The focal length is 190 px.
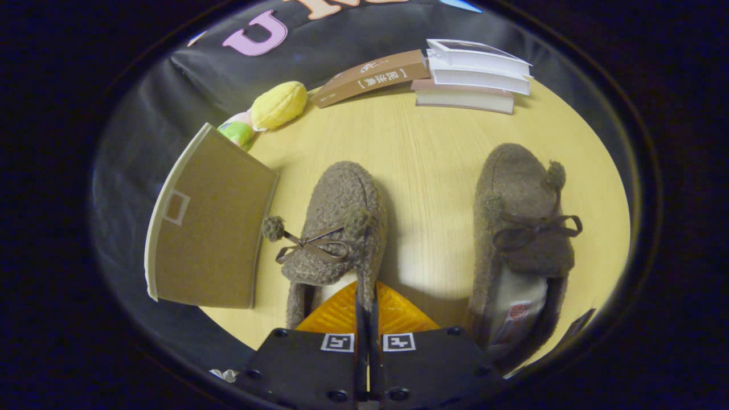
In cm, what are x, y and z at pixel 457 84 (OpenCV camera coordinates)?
(14.5, -24.0, 20.8)

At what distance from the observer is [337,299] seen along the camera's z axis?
0.371 ft

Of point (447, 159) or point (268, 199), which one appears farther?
point (268, 199)

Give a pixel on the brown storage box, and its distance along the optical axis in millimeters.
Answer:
(211, 227), 180 millimeters

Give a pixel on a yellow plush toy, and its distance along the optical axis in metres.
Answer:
(279, 105), 0.336 metres

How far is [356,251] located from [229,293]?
222mm

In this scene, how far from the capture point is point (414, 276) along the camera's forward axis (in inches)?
6.91

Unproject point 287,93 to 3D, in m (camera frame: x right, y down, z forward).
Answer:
(-0.197, -0.333, 0.332)

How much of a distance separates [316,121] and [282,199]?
8.44 inches

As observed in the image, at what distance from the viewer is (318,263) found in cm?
12.3

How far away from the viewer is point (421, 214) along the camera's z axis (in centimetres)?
20.0

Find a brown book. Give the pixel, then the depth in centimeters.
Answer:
(371, 77), 26.8 centimeters

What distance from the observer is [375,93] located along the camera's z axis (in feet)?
1.065

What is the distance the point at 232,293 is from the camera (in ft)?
0.621

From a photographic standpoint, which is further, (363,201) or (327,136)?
(327,136)

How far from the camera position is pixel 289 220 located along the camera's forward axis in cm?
26.8

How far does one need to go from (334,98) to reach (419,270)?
1.360 ft

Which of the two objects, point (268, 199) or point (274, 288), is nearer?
point (274, 288)

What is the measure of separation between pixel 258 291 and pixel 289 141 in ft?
1.141

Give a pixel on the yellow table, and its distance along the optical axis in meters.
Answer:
[433,165], 0.217 meters

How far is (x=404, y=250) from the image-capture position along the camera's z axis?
19.1 centimetres

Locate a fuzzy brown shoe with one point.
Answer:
(336, 227)
